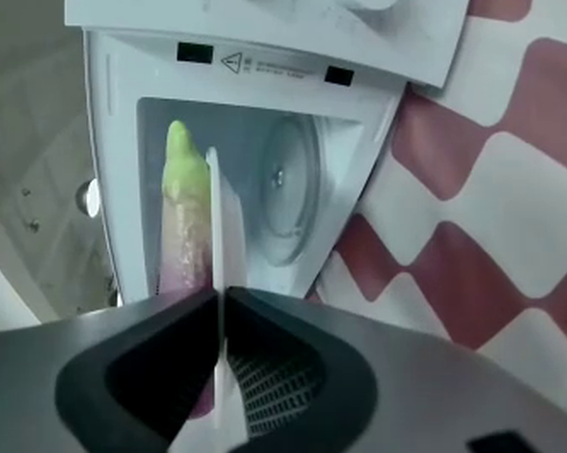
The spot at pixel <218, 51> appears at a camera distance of 13 cm.
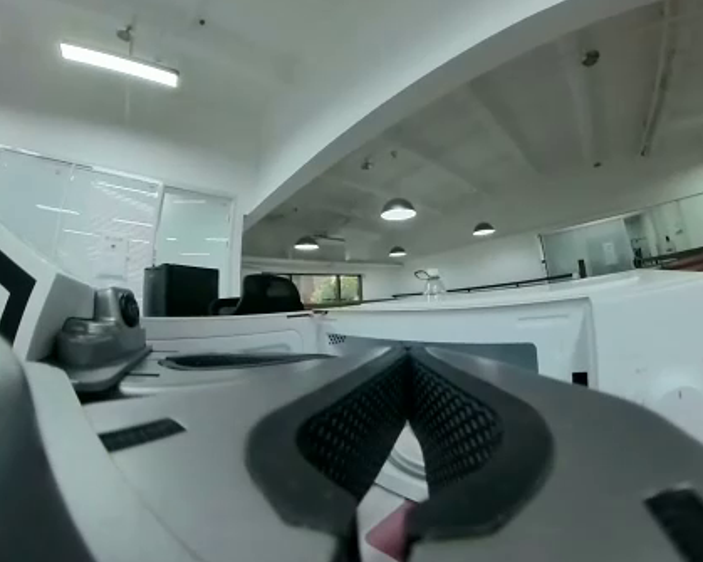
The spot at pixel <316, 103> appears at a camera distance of 195 cm.
